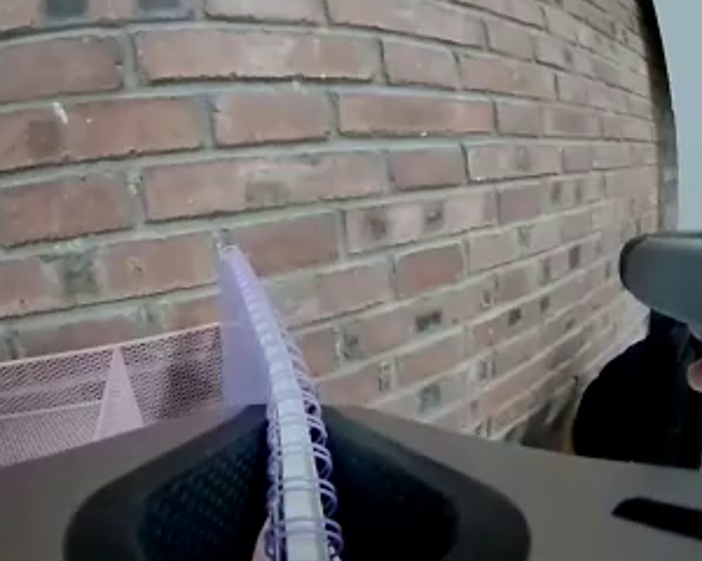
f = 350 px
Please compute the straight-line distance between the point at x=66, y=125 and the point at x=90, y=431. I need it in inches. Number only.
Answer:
10
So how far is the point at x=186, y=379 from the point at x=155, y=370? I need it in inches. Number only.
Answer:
1
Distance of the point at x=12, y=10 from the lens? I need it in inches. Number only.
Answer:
6
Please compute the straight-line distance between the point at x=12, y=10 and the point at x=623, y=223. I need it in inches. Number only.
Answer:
41
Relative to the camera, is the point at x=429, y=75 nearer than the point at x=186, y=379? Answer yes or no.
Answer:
no
